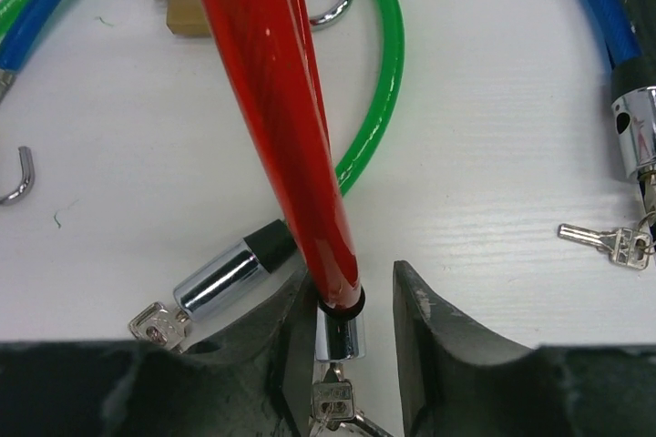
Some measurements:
**From this vantage point, how far off is the small silver key at (622, 243) (centimeters)? Reply in plain English.**
Close to 18.4 centimetres.

**What's the depth to the chrome cylinder at (647, 127) (centimeters)? Reply in plain English.**
The chrome cylinder at (647, 127) sits about 17.9 centimetres away.

**side-to-side offset of the small silver key at (622, 243) from fingertips
(in centimeters) Reply in plain English.**
It comes to 12.5 centimetres right.

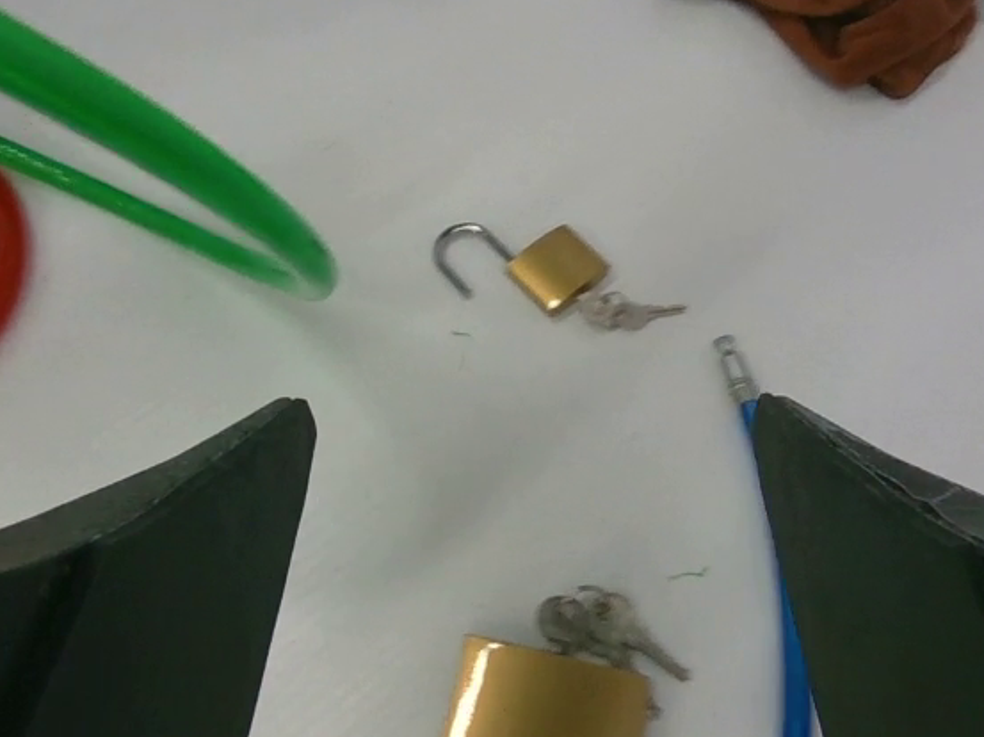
**From this vantage point, how far off is the brass padlock at (536, 700) (centimeters)? Reply in plain English.**
Close to 25.9 centimetres.

**What's the depth to the key at (620, 629) (centimeters)? Reply in plain English.**
The key at (620, 629) sits about 28.3 centimetres away.

**side-to-side offset of the key at (620, 629) from fingertips
(in centimeters) Reply in plain English.**
It comes to 3.1 centimetres right.

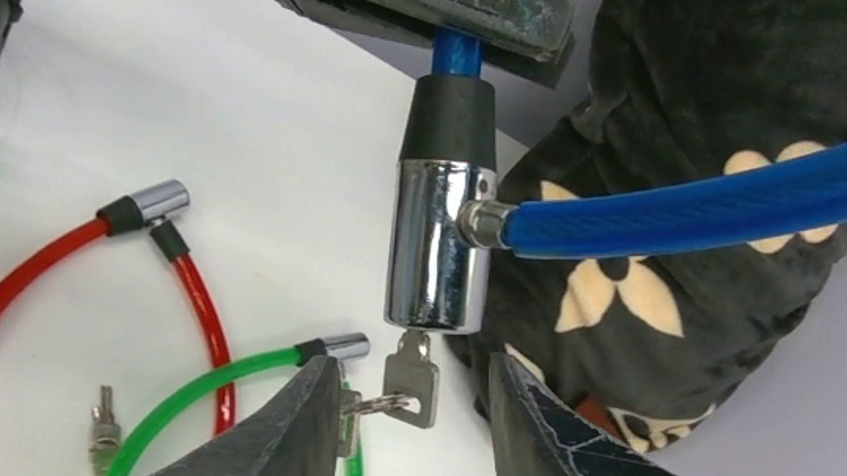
**From this vantage point, how far off is the small key at (409, 368) (centimeters)? Reply in plain English.**
Close to 16.3 centimetres.

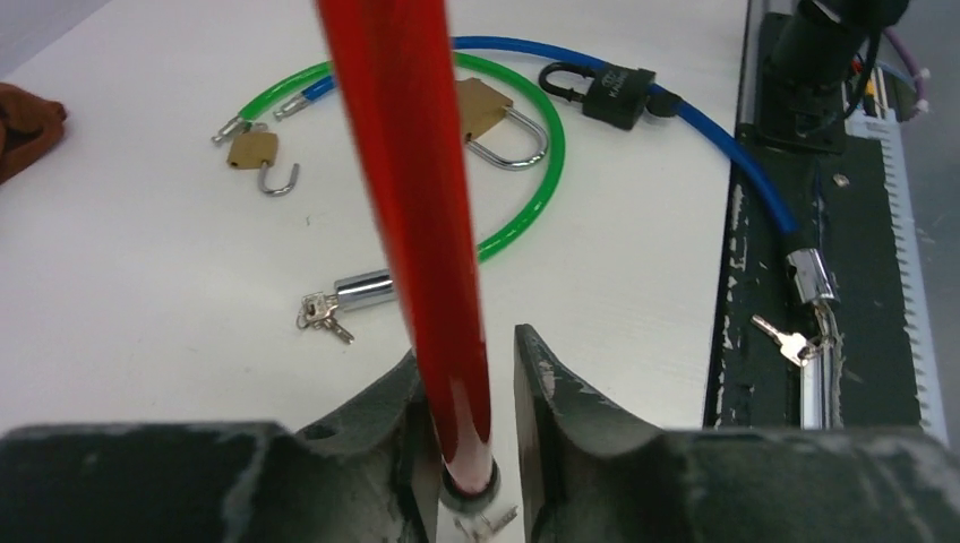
**From this vantage point, how far off is the key at (795, 345) (centimeters)? Reply in plain English.**
Close to 31.2 centimetres.

